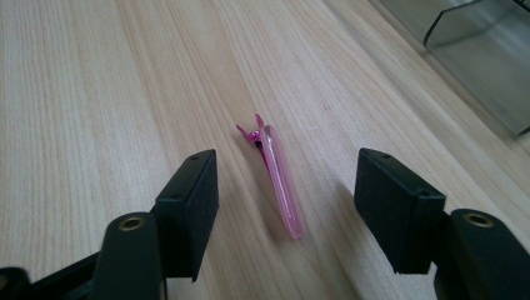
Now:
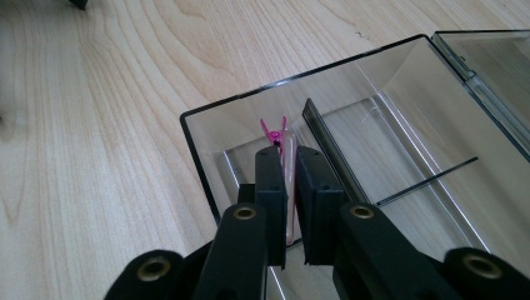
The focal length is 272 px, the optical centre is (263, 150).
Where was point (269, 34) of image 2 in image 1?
out of view
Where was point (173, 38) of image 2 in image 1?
out of view
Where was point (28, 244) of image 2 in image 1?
out of view
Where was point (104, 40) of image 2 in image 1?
out of view
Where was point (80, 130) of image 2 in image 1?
out of view
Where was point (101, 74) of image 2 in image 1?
out of view
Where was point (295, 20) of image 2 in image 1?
out of view
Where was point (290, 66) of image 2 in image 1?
out of view
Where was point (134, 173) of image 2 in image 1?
out of view
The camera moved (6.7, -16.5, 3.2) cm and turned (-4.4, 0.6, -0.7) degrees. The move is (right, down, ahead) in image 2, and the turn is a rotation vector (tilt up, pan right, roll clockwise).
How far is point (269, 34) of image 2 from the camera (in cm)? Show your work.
Same point in image 1: out of view, so can't triangulate
Estimated depth ~ 18.8 cm
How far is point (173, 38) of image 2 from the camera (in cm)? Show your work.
Same point in image 1: out of view, so can't triangulate
Estimated depth ~ 18.3 cm
